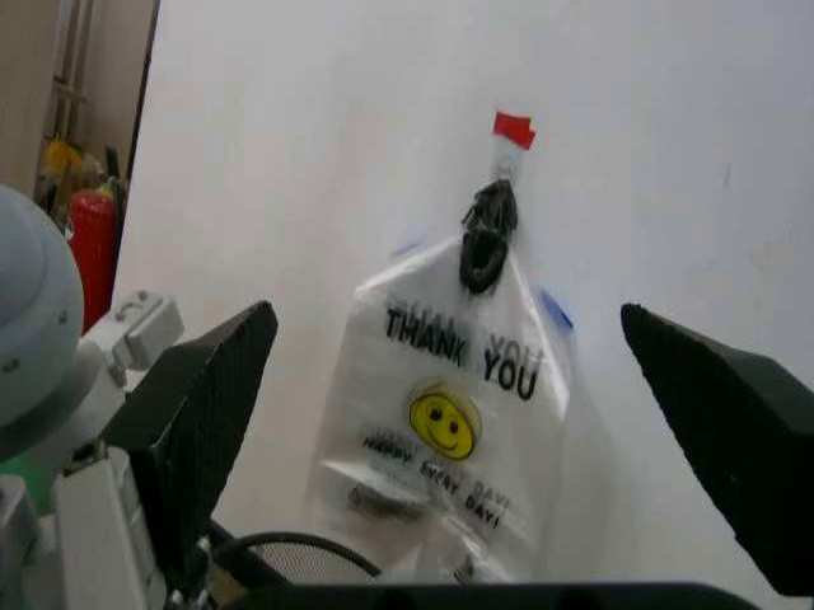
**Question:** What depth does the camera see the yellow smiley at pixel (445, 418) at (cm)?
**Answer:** 59.0 centimetres

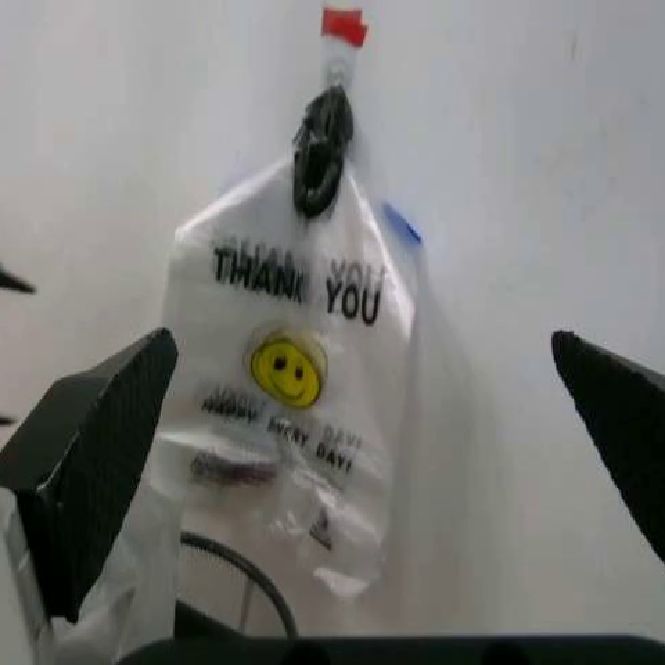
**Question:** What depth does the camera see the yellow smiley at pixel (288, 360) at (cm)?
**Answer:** 57.5 centimetres

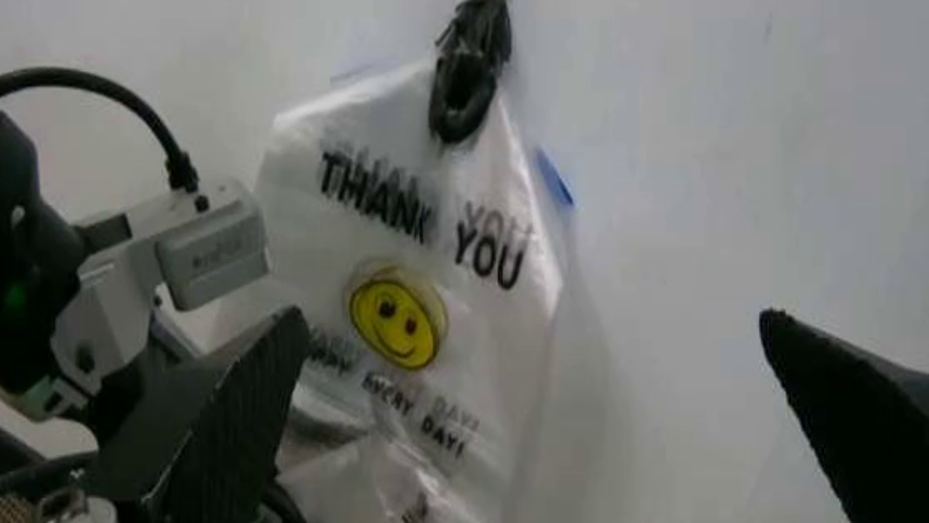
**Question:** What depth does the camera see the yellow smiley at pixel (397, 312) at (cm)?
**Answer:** 56.8 centimetres

